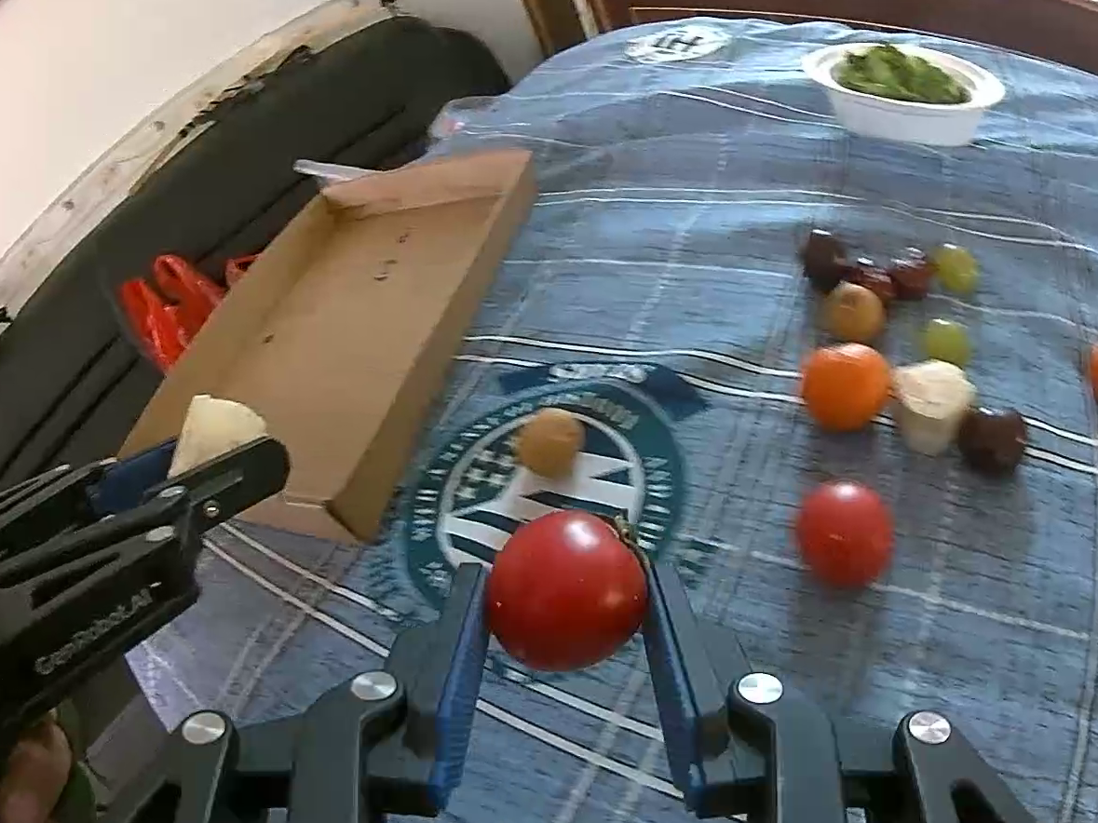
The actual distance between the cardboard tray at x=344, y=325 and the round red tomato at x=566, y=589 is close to 31 cm.
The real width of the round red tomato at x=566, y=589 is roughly 3 cm.
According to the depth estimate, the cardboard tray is 35 cm from the camera.
